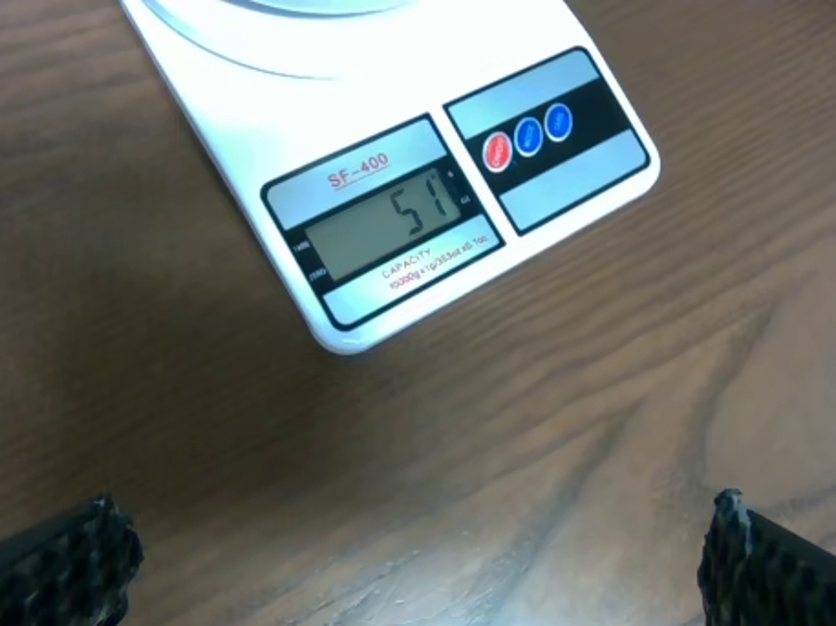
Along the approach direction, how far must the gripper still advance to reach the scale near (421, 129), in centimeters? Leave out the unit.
14.9
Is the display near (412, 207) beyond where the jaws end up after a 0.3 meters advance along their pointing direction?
nope
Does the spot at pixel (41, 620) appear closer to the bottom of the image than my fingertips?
yep
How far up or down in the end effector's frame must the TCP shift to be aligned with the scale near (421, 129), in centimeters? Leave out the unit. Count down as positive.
-4.4
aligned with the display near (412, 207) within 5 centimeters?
yep
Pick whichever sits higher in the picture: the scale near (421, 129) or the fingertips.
the scale near (421, 129)
